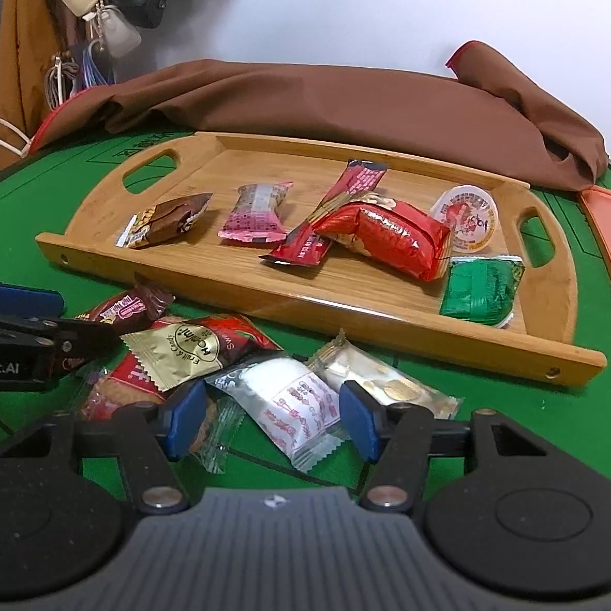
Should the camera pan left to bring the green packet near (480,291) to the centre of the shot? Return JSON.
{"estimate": "no"}
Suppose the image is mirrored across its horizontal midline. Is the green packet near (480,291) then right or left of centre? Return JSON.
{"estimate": "right"}
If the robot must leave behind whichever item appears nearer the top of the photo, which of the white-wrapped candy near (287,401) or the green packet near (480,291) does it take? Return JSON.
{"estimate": "the white-wrapped candy"}
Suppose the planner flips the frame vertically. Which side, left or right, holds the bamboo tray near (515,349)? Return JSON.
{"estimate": "right"}
